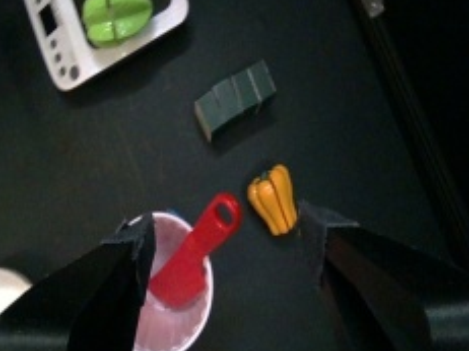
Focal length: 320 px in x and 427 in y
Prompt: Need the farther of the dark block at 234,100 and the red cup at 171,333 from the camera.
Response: The dark block.

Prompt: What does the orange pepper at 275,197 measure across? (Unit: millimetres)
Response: 47 millimetres.

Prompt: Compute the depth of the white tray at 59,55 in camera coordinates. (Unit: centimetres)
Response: 39.5 centimetres.

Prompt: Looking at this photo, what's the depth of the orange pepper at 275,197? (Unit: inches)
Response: 14.5 inches.

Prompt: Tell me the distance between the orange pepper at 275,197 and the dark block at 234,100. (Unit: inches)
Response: 4.0 inches.

